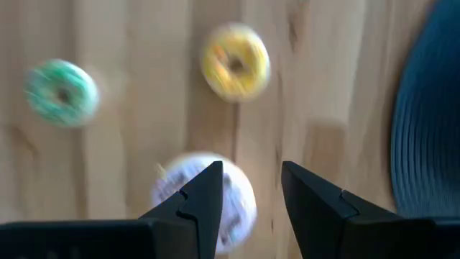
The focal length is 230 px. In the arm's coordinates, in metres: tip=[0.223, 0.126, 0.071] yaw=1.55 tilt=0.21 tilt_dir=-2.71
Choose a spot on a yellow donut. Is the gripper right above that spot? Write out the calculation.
Yellow donut: pixel (235, 60)
Spot straight below the gripper: (257, 135)
Gap right in the image ~ -0.017 m
Gap up in the image ~ 0.059 m
Image right, in the arm's axes = (cos(yaw), sin(yaw)) = (cos(1.55), sin(1.55)) = (0.021, 1.000)
Image up, in the arm's axes = (-sin(yaw), cos(yaw)) = (-1.000, 0.021)
Move = gap right * image right + gap up * image up = -0.017 * (0.021, 1.000) + 0.059 * (-1.000, 0.021) = (-0.059, -0.016) m
Target = tip + move = (0.223, 0.126) + (-0.059, -0.016) = (0.164, 0.110) m
Distance to move = sqrt((-0.059)**2 + (-0.016)**2) = 0.061 m
Lined up (within 0.02 m)? 0.061 >= 0.02, so no
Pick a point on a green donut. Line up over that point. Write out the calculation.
Green donut: pixel (61, 92)
Spot straight below the gripper: (257, 135)
Gap right in the image ~ -0.151 m
Gap up in the image ~ 0.035 m
Image right, in the arm's axes = (cos(yaw), sin(yaw)) = (cos(1.55), sin(1.55)) = (0.021, 1.000)
Image up, in the arm's axes = (-sin(yaw), cos(yaw)) = (-1.000, 0.021)
Move = gap right * image right + gap up * image up = -0.151 * (0.021, 1.000) + 0.035 * (-1.000, 0.021) = (-0.038, -0.150) m
Target = tip + move = (0.223, 0.126) + (-0.038, -0.150) = (0.185, -0.024) m
Distance to move = sqrt((-0.038)**2 + (-0.150)**2) = 0.155 m
Lined up already (within 0.02 m)? 0.155 >= 0.02, so no
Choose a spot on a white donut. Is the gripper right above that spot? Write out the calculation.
White donut: pixel (238, 203)
Spot straight below the gripper: (257, 135)
Gap right in the image ~ -0.013 m
Gap up in the image ~ -0.046 m
Image right, in the arm's axes = (cos(yaw), sin(yaw)) = (cos(1.55), sin(1.55)) = (0.021, 1.000)
Image up, in the arm's axes = (-sin(yaw), cos(yaw)) = (-1.000, 0.021)
Move = gap right * image right + gap up * image up = -0.013 * (0.021, 1.000) + (-0.046) * (-1.000, 0.021) = (0.046, -0.014) m
Target = tip + move = (0.223, 0.126) + (0.046, -0.014) = (0.269, 0.112) m
Distance to move = sqrt(0.046**2 + (-0.014)**2) = 0.048 m
Lined up (within 0.02 m)? 0.048 >= 0.02, so no
